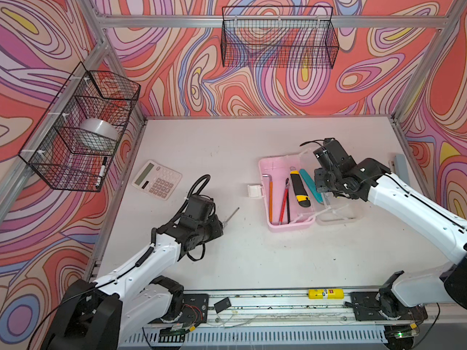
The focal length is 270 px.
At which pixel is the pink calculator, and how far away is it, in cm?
(155, 178), 99.9 cm
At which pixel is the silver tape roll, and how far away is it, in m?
(93, 128), 0.749 m
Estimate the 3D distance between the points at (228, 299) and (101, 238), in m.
0.500
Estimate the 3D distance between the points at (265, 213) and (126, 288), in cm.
48.2
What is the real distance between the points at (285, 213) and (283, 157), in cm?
20.0
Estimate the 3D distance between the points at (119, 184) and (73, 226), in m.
0.264
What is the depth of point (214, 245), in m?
0.863
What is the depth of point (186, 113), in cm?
126.1
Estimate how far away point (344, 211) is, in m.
0.939
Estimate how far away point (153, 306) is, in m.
0.579
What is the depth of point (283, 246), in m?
0.864
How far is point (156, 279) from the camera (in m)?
0.665
